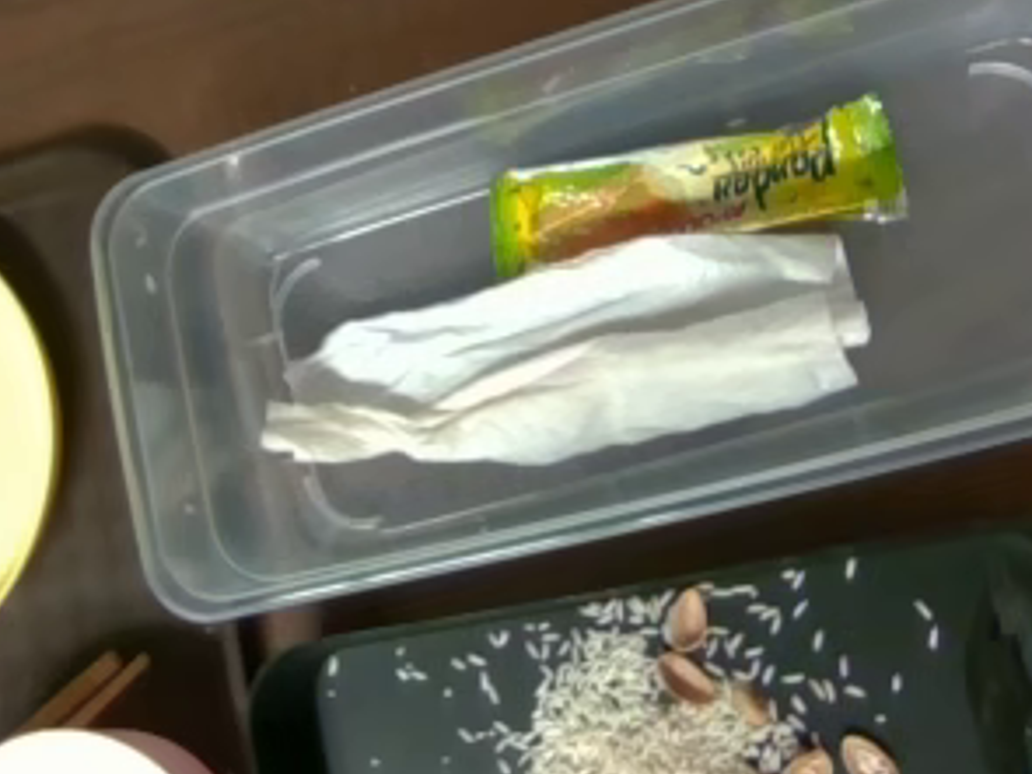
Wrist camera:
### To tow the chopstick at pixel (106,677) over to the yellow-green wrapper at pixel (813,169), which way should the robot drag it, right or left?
right

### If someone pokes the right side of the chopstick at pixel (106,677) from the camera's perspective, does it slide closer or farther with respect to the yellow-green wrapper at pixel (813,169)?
farther

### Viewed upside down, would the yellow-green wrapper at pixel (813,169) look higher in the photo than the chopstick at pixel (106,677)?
no

